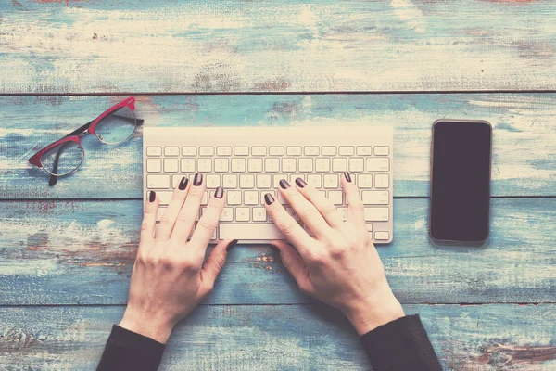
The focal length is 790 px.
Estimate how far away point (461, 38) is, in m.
0.909
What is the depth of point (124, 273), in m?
0.911
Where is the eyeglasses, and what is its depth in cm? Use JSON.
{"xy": [72, 147], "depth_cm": 91.0}
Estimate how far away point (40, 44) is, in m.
0.909
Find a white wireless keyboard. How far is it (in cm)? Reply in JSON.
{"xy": [271, 165], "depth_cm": 88.9}
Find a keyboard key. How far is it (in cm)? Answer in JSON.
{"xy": [250, 231], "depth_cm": 89.0}
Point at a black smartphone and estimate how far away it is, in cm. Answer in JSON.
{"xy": [460, 181], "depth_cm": 90.2}
